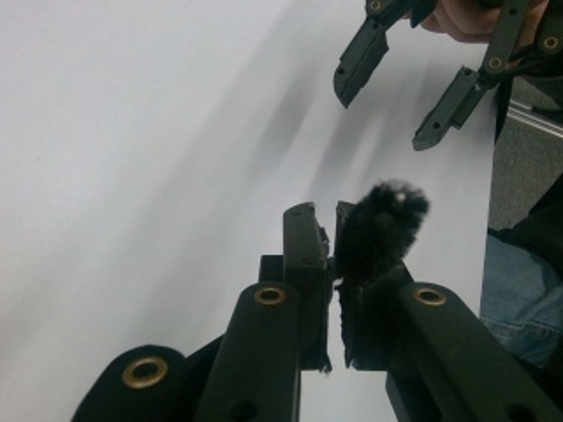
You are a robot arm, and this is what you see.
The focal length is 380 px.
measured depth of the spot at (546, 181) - 115.1 centimetres
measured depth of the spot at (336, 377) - 21.1 centimetres
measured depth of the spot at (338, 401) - 20.5 centimetres
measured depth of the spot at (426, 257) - 25.3 centimetres
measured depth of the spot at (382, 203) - 7.7 centimetres
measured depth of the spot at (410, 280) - 8.2 centimetres
